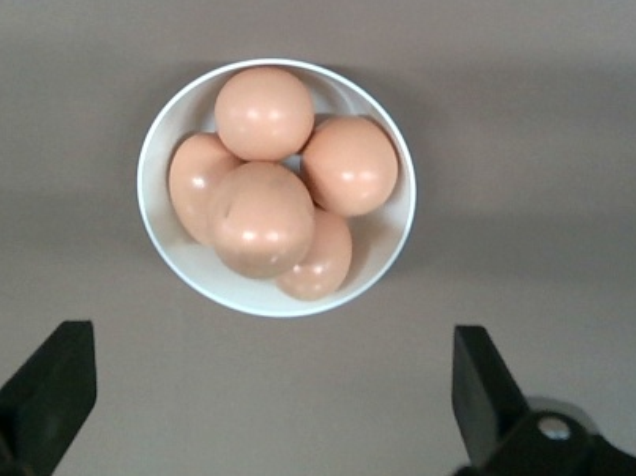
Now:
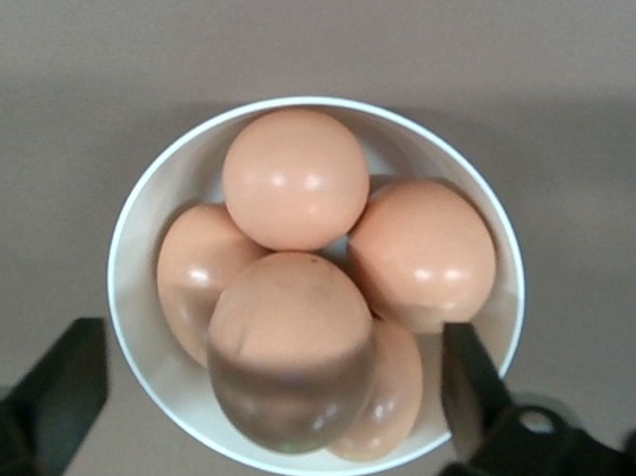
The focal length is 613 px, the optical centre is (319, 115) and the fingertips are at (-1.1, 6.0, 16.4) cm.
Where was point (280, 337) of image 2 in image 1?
[251, 208]
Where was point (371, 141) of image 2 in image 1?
[317, 89]
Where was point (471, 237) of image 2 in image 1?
[379, 152]
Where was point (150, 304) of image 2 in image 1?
[166, 203]
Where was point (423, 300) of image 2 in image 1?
[347, 192]
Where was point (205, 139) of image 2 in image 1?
[201, 89]
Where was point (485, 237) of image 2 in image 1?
[390, 152]
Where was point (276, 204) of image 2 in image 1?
[250, 130]
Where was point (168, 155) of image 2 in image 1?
[176, 99]
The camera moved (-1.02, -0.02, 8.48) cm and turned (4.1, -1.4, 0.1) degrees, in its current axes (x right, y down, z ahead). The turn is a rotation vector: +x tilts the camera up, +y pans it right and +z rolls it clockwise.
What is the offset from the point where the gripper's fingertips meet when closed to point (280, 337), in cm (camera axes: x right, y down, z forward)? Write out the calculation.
In image 1: (251, 208)
Lens distortion: small
With the camera's turn undone = (251, 208) rotated by (-4.1, 1.4, -0.1) degrees = (266, 253)
Parallax in y = 253 − 337 = -84 px
Pixels from centre = 253 − 115 = 138 px
Depth = (focal length × move down − pixels from centre × move ahead) ÷ parallax = (613 × (-0.02) − 138 × 8.48) ÷ (-84) = (-12.26 − 1170.24) ÷ (-84) = -1182.5 ÷ (-84) = 14.1 cm
Right of the camera = (x − centre x) × depth ÷ focal length = (280 − 319) × 14.1 ÷ 613 = -0.9 cm
Down from the camera = (y − centre y) × depth ÷ focal length = (337 − 115) × 14.1 ÷ 613 = 5.1 cm
Offset = (right, down, depth) − fingertips = (-0.9, 5.1, 14.1) − (-1.1, 6.0, 16.4) = (0.2, -0.9, -2.3) cm
Would the fingertips close on that exact spot? maybe
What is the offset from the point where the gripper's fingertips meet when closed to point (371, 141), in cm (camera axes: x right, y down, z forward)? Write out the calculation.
In image 1: (317, 89)
Lens distortion: small
With the camera's turn undone = (317, 89) rotated by (-4.1, 1.4, -0.1) degrees = (332, 133)
Parallax in x = 332 − 371 = -39 px
Pixels from centre = 332 − 319 = 13 px
Depth = (focal length × move right − pixels from centre × move ahead) ÷ parallax = (613 × (-1.02) − 13 × 8.48) ÷ (-39) = (-625.26 − 110.24) ÷ (-39) = -735.5 ÷ (-39) = 18.9 cm
Right of the camera = (x − centre x) × depth ÷ focal length = (371 − 319) × 18.9 ÷ 613 = 1.6 cm
Down from the camera = (y − centre y) × depth ÷ focal length = (141 − 115) × 18.9 ÷ 613 = 0.8 cm
Offset = (right, down, depth) − fingertips = (1.6, 0.8, 18.9) − (-1.1, 6.0, 16.4) = (2.7, -5.2, 2.5) cm
Would the fingertips close on that exact spot? no
